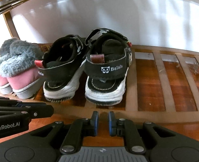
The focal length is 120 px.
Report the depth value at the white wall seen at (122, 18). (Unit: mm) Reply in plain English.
In this image, the depth of the white wall seen at (122, 18) is roughly 272 mm.
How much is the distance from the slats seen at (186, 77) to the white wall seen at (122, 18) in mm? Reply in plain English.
The distance of the slats seen at (186, 77) from the white wall seen at (122, 18) is about 213 mm.
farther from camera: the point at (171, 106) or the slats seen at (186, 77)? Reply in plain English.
Measured from the camera, the farther of the point at (171, 106) and the slats seen at (186, 77) is the slats seen at (186, 77).
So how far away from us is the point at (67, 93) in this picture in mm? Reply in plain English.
The distance between the lens and the point at (67, 93) is 206 mm.
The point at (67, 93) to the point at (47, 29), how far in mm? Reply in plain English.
Straight-line distance, the point at (67, 93) to the point at (47, 29): 248 mm.
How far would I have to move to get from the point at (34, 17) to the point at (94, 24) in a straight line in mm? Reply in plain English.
The estimated distance from the point at (94, 24) to the point at (34, 17) is 204 mm.
